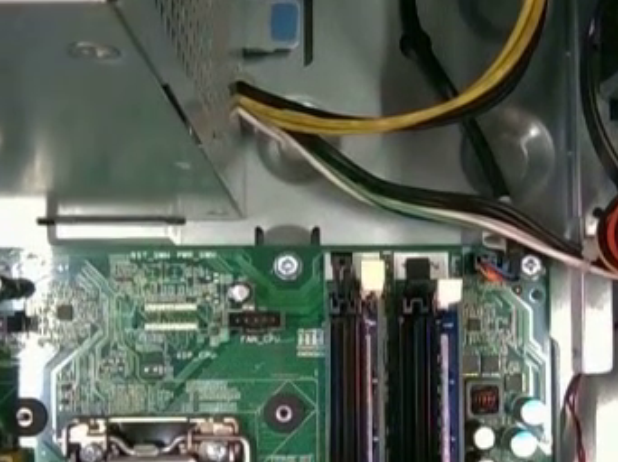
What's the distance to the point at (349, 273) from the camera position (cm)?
21.1
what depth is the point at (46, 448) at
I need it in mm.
206
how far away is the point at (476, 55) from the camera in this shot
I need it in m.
0.234
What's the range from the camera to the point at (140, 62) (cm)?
9.2
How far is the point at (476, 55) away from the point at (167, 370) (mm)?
138
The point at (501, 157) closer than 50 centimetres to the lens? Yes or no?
yes
